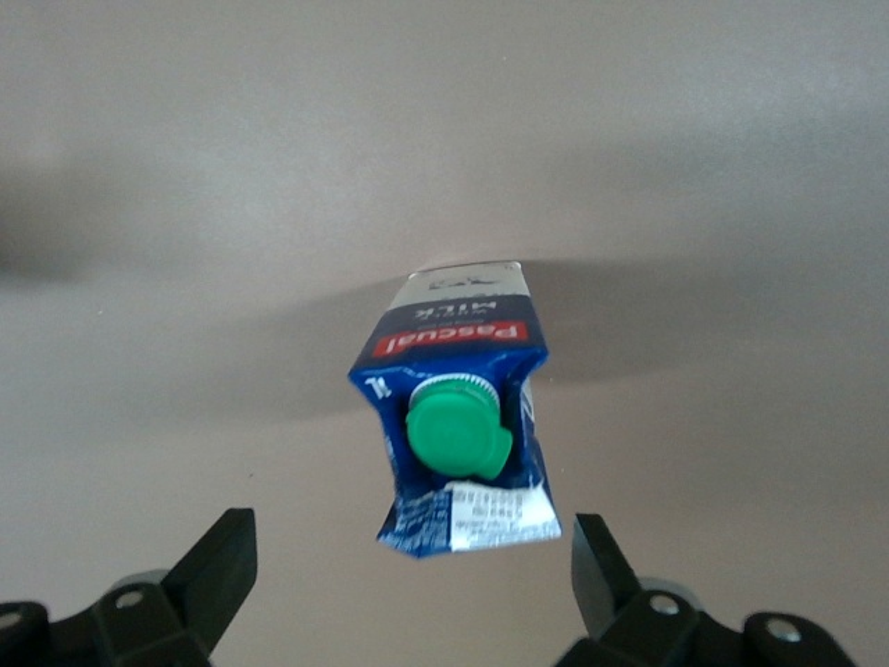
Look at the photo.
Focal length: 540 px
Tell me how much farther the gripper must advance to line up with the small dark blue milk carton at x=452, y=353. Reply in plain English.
Ignoring sideways offset, the small dark blue milk carton at x=452, y=353 is ahead of the fingertips along the gripper's axis by 2.6 centimeters.
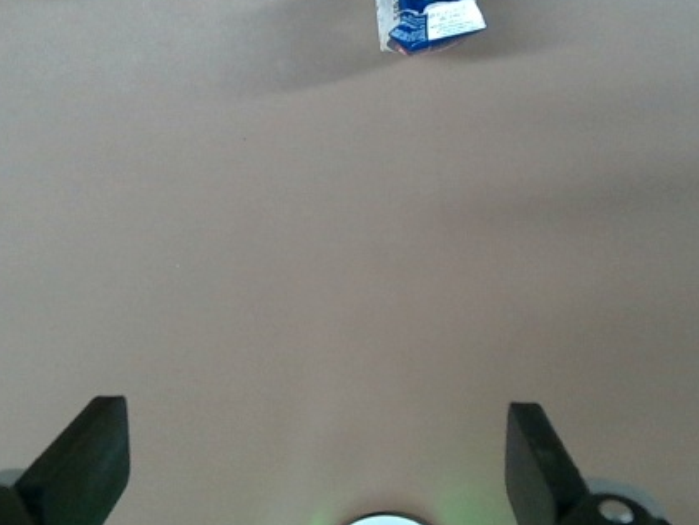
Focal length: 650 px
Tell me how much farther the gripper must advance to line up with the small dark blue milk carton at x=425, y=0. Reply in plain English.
Ignoring sideways offset, the small dark blue milk carton at x=425, y=0 is ahead of the fingertips along the gripper's axis by 28.1 centimeters.
